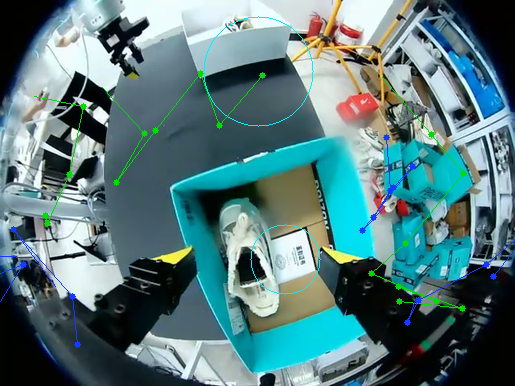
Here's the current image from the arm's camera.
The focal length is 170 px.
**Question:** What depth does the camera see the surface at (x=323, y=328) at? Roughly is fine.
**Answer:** Roughly 11 inches

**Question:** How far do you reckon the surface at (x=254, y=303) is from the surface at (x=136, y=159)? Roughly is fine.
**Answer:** Roughly 19 inches

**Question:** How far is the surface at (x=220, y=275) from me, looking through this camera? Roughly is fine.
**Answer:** Roughly 12 inches

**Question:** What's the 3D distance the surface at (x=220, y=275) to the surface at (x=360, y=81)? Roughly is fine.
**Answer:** Roughly 84 inches

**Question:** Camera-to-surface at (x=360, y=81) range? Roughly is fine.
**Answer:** Roughly 53 inches

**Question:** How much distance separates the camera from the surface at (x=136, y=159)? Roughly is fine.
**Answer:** Roughly 15 inches

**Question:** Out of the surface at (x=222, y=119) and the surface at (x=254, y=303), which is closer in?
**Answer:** The surface at (x=254, y=303)

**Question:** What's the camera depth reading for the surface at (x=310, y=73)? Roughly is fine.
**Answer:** Roughly 51 inches

